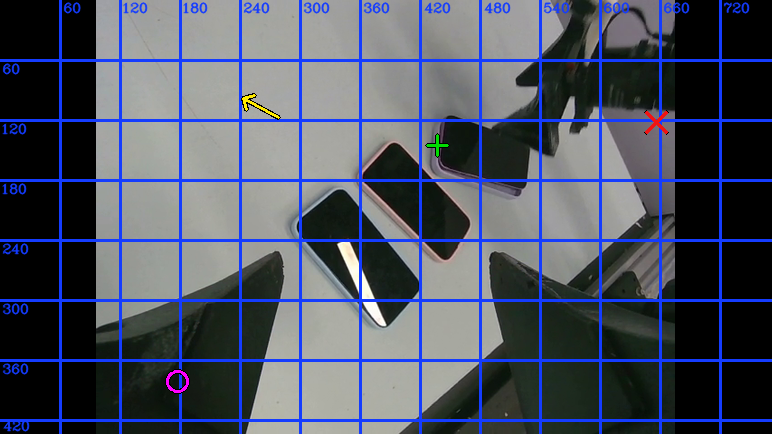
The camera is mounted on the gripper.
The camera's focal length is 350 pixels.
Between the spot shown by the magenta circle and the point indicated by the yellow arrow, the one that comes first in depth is the spot shown by the magenta circle.
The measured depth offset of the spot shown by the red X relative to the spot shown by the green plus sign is 20.1 cm.
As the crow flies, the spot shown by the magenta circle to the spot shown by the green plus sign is 41.3 cm.
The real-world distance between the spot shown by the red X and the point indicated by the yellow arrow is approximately 71.6 cm.
